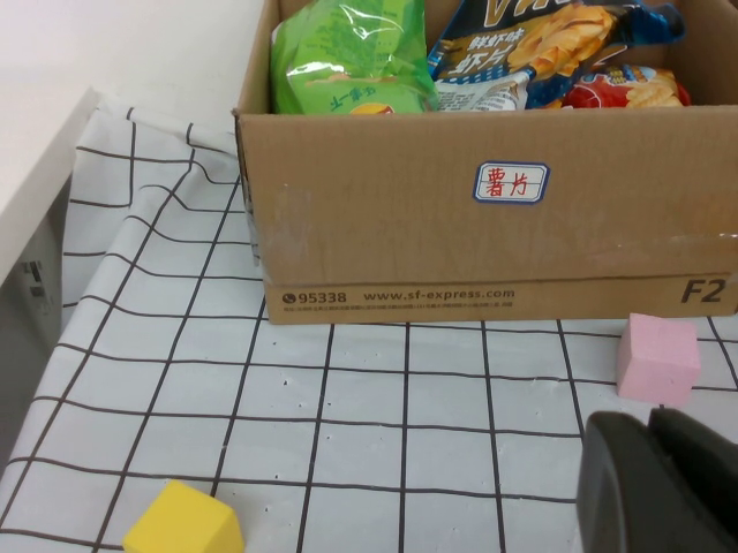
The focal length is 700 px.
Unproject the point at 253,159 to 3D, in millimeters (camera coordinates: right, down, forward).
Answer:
(-57, -67, 355)

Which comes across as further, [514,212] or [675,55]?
[675,55]

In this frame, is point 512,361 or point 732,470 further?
point 512,361

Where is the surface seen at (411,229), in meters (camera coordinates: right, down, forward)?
(0.026, -0.035, 0.391)

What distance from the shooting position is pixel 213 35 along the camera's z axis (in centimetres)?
58.3

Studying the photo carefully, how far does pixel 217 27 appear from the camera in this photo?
57.9 cm

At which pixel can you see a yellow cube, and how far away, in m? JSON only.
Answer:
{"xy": [182, 524], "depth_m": 0.307}

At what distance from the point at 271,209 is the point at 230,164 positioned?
0.762 ft

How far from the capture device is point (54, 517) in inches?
13.46

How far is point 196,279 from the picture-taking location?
0.481 metres

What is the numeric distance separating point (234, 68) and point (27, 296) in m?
0.254

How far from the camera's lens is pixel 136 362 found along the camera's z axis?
422 millimetres

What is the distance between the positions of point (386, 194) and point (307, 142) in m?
0.052

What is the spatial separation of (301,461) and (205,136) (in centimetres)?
32.9

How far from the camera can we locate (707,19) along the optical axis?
50.2 centimetres

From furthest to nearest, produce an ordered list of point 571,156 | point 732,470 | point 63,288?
point 63,288 → point 571,156 → point 732,470

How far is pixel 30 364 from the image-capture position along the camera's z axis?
0.502 m

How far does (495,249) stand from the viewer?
40.4 centimetres
